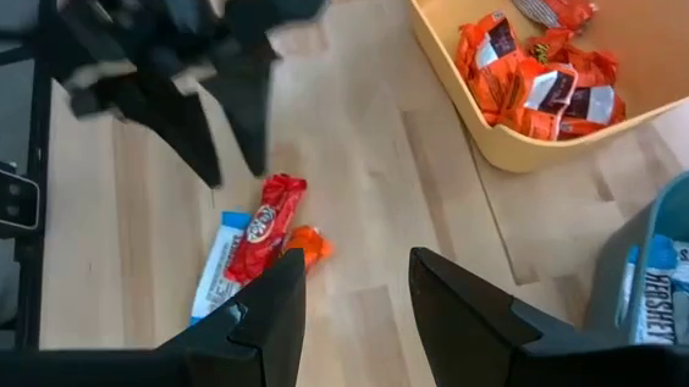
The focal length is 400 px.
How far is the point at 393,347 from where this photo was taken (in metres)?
0.275

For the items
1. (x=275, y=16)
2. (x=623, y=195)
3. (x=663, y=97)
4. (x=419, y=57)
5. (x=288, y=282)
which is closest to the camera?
(x=288, y=282)

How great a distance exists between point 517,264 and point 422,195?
0.083 m

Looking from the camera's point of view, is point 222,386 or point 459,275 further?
point 459,275

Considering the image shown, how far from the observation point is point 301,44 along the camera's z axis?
1.204 ft

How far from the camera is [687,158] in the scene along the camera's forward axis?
0.978 ft

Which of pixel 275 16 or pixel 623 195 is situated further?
pixel 623 195

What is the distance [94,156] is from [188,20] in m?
0.202

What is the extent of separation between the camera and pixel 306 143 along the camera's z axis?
0.333m

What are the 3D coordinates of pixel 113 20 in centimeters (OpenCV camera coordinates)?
(-10.8, -8.1, 18.2)

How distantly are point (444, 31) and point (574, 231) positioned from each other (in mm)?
195

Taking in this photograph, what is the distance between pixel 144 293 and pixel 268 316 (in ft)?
0.927

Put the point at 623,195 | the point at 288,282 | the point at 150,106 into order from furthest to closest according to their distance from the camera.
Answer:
1. the point at 623,195
2. the point at 150,106
3. the point at 288,282

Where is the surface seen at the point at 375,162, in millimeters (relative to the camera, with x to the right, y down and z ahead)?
(24, -24, 321)

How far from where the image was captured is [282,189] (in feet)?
1.002

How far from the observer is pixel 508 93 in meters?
0.286

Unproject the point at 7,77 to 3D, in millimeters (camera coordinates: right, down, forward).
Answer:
(-1267, -437, 1447)

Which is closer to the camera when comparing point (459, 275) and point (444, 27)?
point (459, 275)

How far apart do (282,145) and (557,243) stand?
0.222m

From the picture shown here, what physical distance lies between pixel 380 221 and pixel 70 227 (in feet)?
0.857

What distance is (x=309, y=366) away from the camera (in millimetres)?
276

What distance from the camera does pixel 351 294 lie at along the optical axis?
28.9 centimetres

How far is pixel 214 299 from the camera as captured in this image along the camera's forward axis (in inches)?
11.20
